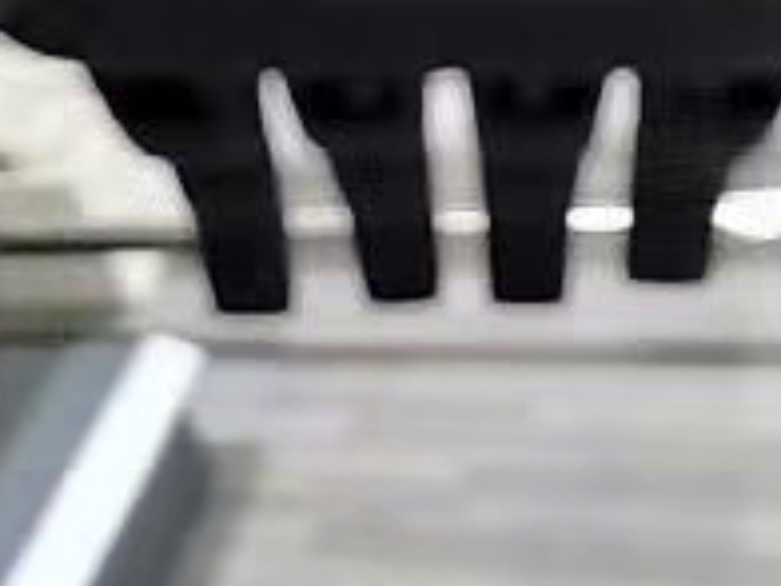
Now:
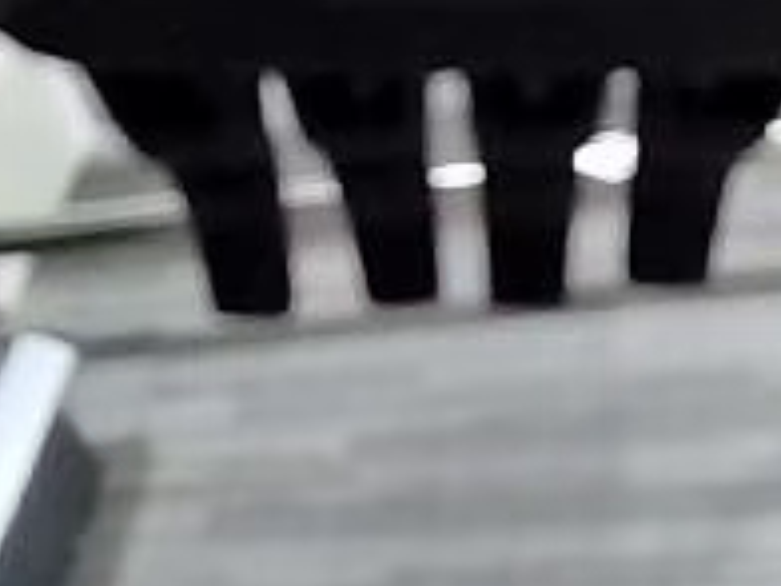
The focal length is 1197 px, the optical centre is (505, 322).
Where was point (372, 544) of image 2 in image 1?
[475, 578]
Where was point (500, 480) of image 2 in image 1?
[610, 529]
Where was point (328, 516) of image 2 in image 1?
[434, 544]
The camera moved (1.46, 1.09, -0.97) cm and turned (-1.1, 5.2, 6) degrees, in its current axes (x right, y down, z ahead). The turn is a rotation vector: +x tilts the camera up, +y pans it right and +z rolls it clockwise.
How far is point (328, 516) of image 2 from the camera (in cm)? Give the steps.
Match in image 1: (434, 544)
Lens distortion: small
Corrected for the turn = (434, 544) rotated by (1.1, -5.2, -6) degrees = (347, 534)
Parallax in x = 347 - 328 = 19 px
Pixels from centre = 347 - 505 = -158 px
Depth = (focal length * move right - pixels from centre * move ahead) / parallax = (1197 * 1.46 - (-158) * (-0.97)) / 19 = (1747.62 - 153.26) / 19 = 1594.36 / 19 = 83.9 cm
